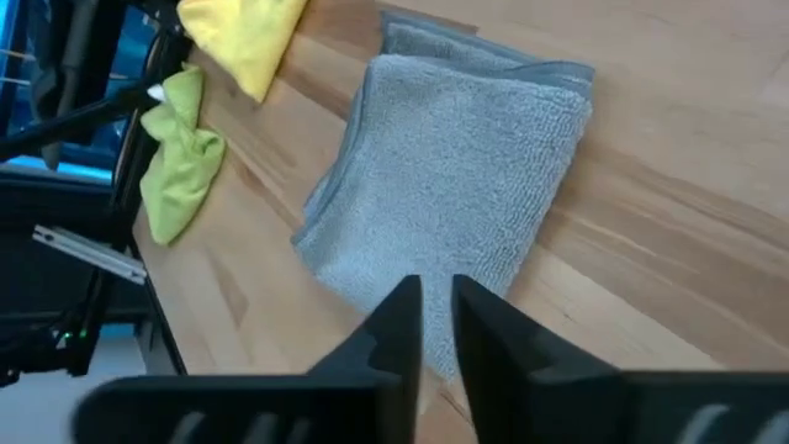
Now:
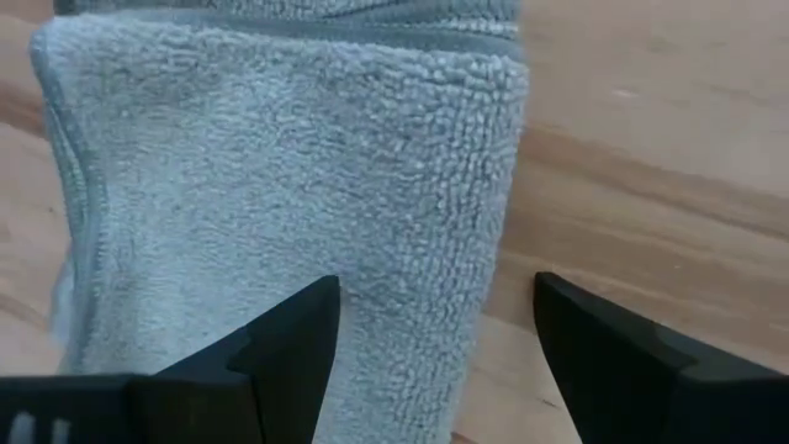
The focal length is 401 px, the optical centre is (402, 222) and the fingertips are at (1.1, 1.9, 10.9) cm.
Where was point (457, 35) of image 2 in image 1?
[555, 79]
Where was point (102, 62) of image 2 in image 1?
[393, 75]
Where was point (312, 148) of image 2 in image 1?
[473, 129]
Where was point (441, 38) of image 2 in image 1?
[548, 80]
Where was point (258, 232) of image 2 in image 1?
[431, 169]
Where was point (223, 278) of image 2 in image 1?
[403, 193]
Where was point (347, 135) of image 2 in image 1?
[491, 122]
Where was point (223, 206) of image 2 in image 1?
[419, 154]
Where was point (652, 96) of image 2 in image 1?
[663, 133]
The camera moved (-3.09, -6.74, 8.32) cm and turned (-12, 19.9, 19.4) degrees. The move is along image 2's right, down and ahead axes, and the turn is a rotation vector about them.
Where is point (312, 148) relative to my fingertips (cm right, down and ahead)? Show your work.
In image 1: (473, 129)
Lens distortion: small
Without the rotation = (473, 129) rotated by (12, -19.9, -19.4) degrees = (281, 38)
Shift in y = 38 - 148 = -110 px
Pixels from centre = 38 - 222 = -184 px
Depth = (focal length * move down - pixels from centre * move ahead) / shift = (401 * (-6.74) - (-184) * 8.32) / (-110) = (-2702.74 - (-1530.88)) / (-110) = -1171.86 / (-110) = 10.7 cm
Right of the camera = (x - centre x) * depth / focal length = (312 - 402) * 10.7 / 401 = -2.4 cm
Down from the camera = (y - centre y) * depth / focal length = (148 - 222) * 10.7 / 401 = -2.0 cm
Offset = (right, down, depth) - fingertips = (-2.4, -2.0, 10.7) - (1.1, 1.9, 10.9) = (-3.5, -3.9, -0.2) cm
Would closing now pinch that exact spot? no
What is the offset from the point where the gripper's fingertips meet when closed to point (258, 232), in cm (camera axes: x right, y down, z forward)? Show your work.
In image 1: (431, 169)
Lens distortion: small
Without the rotation = (431, 169) rotated by (12, -19.9, -19.4) degrees = (252, 94)
Shift in y = 94 - 232 = -138 px
Pixels from centre = 94 - 222 = -128 px
Depth = (focal length * move down - pixels from centre * move ahead) / shift = (401 * (-6.74) - (-128) * 8.32) / (-138) = (-2702.74 - (-1064.96)) / (-138) = -1637.78 / (-138) = 11.9 cm
Right of the camera = (x - centre x) * depth / focal length = (258 - 402) * 11.9 / 401 = -4.3 cm
Down from the camera = (y - centre y) * depth / focal length = (232 - 222) * 11.9 / 401 = 0.3 cm
Offset = (right, down, depth) - fingertips = (-4.3, 0.3, 11.9) - (1.1, 1.9, 10.9) = (-5.4, -1.6, 1.0) cm
Would closing now pinch that exact spot? no
